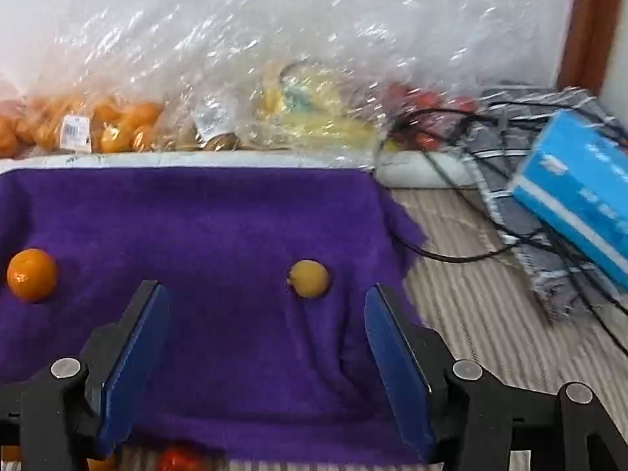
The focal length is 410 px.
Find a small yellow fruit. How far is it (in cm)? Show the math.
Position in the image: (308, 277)
Edge pixels: (288, 278), (329, 278)
Span in the image = 329 − 288 = 41 px
Actual span ≈ 2.7 cm
Distance from the camera = focal length × actual span ÷ span in the image = 410 × 2.7 ÷ 41 = 27.0 cm
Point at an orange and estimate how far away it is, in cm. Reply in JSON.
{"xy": [30, 271], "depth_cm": 25.4}
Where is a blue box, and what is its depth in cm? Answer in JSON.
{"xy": [578, 182], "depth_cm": 23.2}
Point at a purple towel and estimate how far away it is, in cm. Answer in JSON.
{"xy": [264, 372], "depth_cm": 22.5}
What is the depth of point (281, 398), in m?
0.211
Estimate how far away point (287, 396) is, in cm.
21.2
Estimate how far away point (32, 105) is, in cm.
43.8
